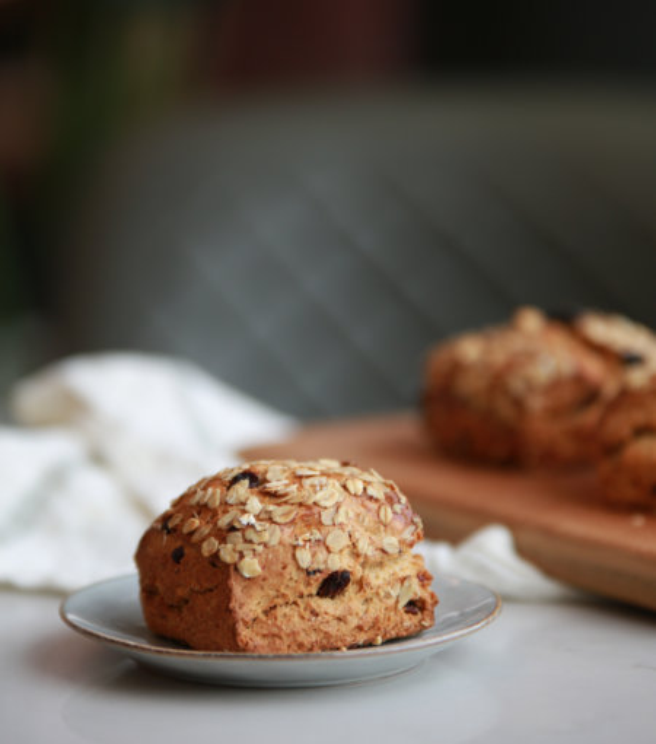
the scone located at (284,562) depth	66.5 centimetres.
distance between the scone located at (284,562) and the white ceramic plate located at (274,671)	4.2 centimetres.
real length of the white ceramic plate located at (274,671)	15.4 centimetres.
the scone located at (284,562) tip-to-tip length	10.3 centimetres.
